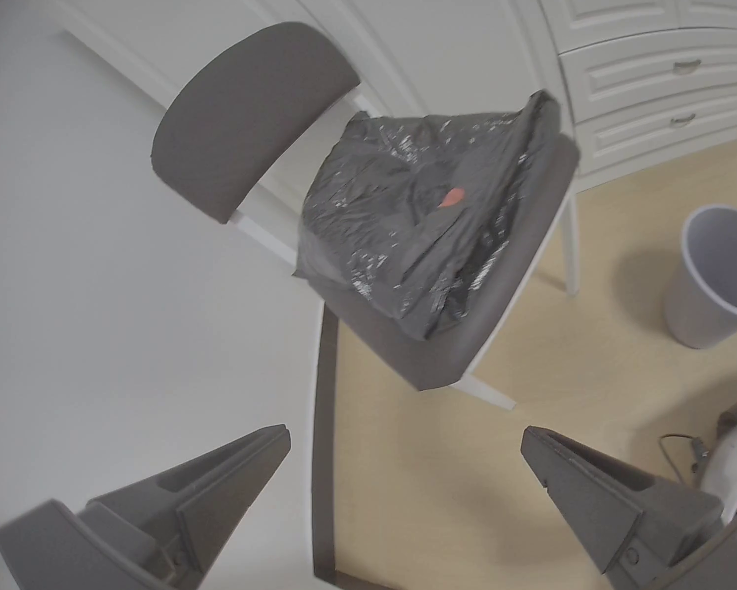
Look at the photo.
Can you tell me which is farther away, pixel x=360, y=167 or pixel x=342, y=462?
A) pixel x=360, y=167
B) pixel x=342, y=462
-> B) pixel x=342, y=462
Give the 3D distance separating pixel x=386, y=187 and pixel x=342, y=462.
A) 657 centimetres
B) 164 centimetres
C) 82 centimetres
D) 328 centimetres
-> C) 82 centimetres
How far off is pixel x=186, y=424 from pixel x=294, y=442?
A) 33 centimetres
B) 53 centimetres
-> A) 33 centimetres
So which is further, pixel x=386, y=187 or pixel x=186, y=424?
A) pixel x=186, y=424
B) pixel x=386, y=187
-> A) pixel x=186, y=424
